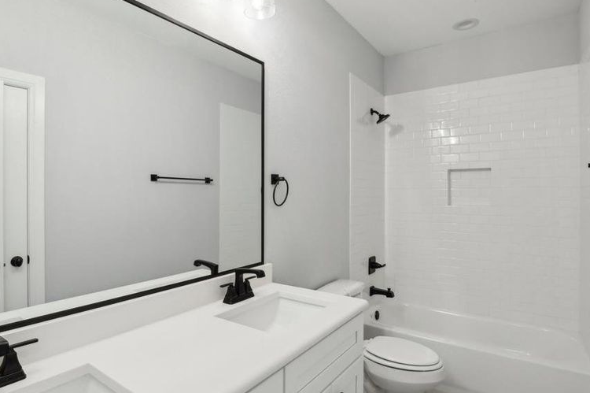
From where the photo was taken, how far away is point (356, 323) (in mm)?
1419

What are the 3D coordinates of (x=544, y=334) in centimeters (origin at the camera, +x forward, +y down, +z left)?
(267, 101, -183)

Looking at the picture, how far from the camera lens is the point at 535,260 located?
9.04 feet

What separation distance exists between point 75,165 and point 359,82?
7.64 feet

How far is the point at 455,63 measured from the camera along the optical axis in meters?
3.04

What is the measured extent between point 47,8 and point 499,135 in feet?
9.99

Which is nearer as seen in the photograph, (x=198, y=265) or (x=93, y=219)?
(x=93, y=219)

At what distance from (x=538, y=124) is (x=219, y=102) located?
2.51 metres

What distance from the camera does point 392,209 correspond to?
3313mm

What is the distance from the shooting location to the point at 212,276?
1452 mm

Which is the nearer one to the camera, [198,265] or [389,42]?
[198,265]

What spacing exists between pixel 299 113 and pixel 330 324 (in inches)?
50.2

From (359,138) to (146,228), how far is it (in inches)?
79.0

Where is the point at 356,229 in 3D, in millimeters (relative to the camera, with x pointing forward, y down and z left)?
(2763, 257, -481)

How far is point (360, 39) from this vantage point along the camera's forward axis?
2872mm

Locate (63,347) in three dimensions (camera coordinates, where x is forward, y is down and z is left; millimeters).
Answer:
(937, 419, 645)

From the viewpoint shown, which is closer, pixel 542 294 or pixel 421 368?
pixel 421 368

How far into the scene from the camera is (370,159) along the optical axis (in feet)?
9.90

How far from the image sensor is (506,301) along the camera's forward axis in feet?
9.33

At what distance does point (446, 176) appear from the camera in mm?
3061

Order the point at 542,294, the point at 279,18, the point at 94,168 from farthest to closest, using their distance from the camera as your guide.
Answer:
the point at 542,294 → the point at 279,18 → the point at 94,168

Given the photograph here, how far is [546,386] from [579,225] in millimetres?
1151

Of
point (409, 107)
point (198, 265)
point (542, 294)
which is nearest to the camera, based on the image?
point (198, 265)
